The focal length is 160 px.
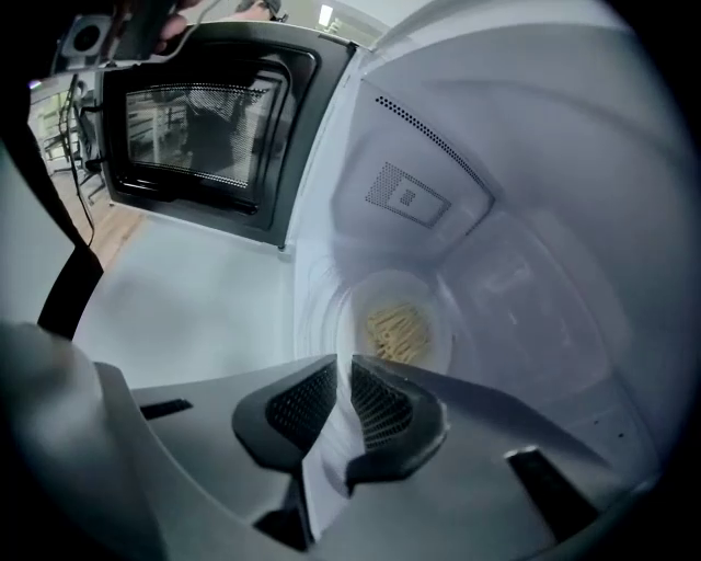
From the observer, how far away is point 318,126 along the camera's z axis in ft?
0.396

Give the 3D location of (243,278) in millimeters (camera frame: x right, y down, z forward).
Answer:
(-130, 4, 185)

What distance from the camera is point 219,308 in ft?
0.511

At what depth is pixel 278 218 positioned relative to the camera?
0.197 meters

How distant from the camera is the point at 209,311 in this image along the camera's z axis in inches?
5.85

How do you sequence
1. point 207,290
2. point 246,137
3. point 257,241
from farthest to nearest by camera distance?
point 257,241, point 207,290, point 246,137

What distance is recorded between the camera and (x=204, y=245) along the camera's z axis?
0.582ft

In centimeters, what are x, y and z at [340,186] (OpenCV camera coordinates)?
(-1.0, -9.7, 16.7)

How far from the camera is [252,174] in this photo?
0.159 metres

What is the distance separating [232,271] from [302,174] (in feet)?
0.467

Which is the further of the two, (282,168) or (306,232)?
(306,232)

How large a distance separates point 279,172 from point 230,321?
0.566 ft

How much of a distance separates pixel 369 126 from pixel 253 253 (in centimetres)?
20.4

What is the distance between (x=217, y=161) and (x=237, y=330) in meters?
0.198

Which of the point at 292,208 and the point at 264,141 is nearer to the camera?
the point at 264,141

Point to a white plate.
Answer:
[379, 288]

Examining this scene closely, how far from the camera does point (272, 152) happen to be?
0.462ft

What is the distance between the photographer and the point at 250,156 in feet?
0.470
